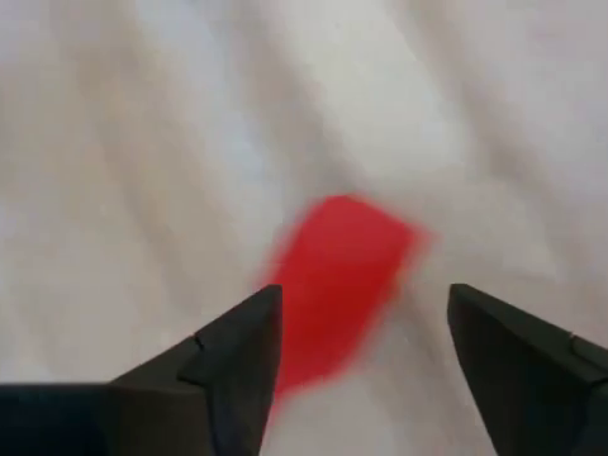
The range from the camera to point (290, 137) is 137 mm.
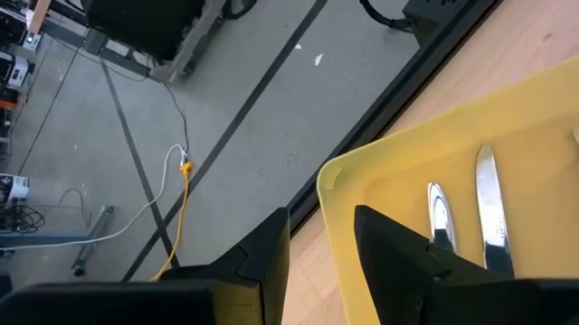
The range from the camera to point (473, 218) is 215 mm.
